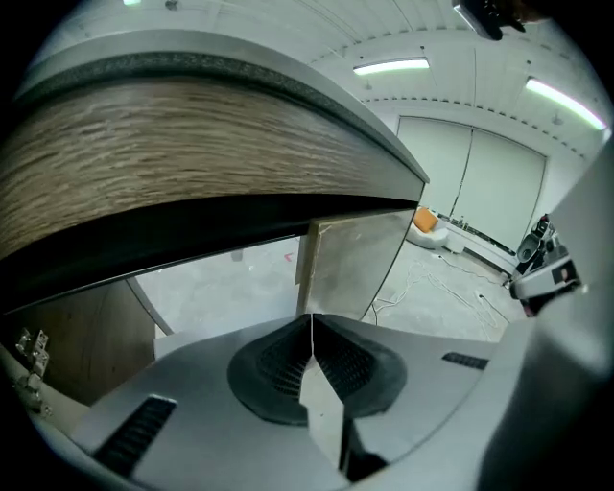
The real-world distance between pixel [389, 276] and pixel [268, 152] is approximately one hundred forty centimetres.
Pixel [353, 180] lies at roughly thirteen centimetres from the camera.
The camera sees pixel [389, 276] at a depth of one hundred twenty centimetres.
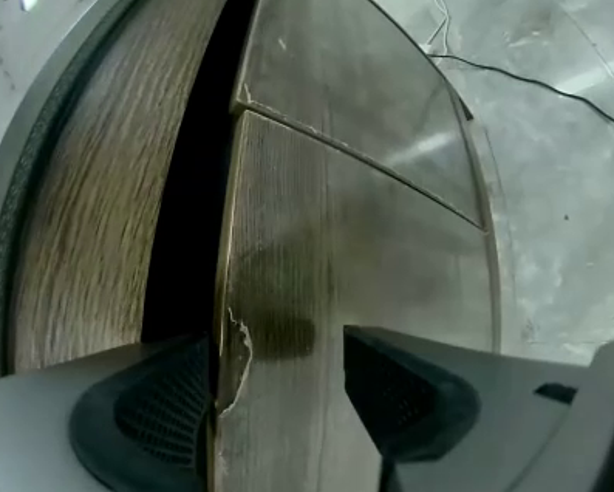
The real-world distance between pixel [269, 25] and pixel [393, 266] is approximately twenty-one centimetres.
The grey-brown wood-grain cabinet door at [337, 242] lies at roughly fourteen centimetres from the camera.
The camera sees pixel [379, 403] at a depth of eight centimetres.
